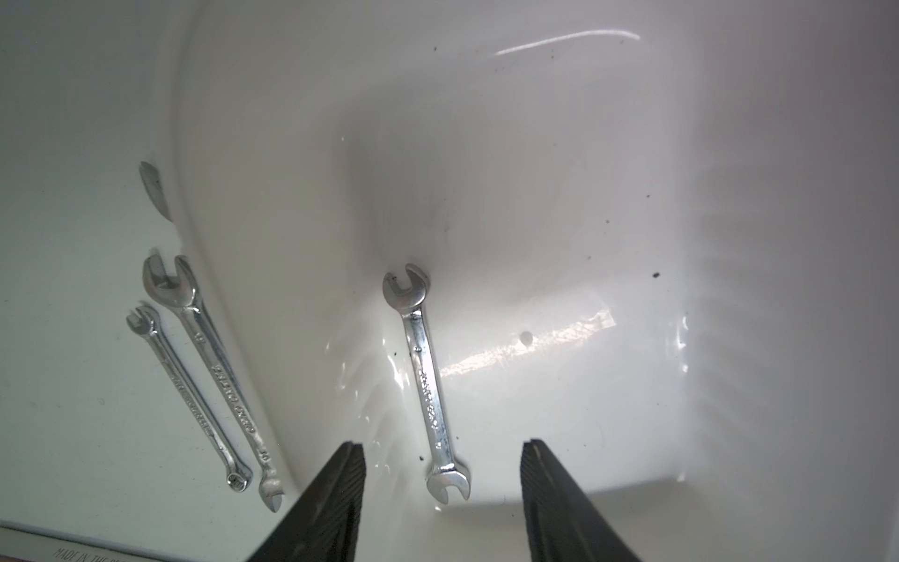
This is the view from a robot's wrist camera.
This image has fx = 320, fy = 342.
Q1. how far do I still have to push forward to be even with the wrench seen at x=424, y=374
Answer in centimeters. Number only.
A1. 5.4

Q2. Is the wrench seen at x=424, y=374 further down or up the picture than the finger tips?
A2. up

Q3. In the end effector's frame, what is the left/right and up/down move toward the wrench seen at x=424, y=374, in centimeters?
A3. 1.0 left, then 2.0 down

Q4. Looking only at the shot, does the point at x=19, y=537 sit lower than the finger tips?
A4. yes

